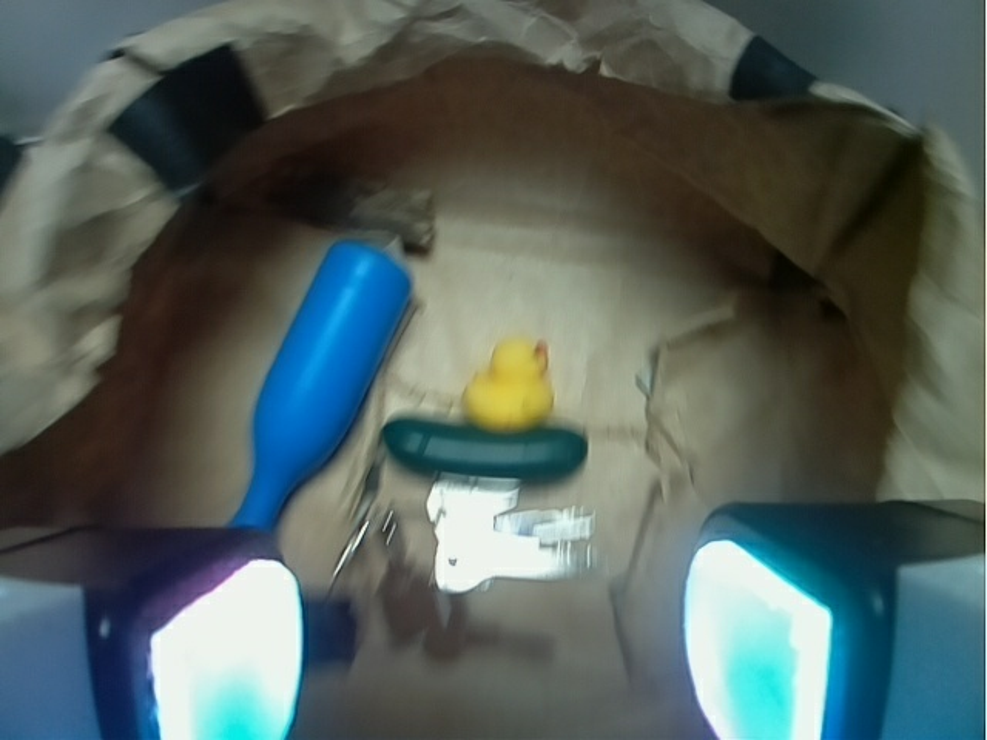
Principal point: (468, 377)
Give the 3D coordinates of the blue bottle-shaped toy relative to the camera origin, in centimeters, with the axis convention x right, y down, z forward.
[-4.0, -1.9, 17.0]

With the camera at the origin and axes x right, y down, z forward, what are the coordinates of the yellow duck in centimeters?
[1.4, 0.7, 17.7]

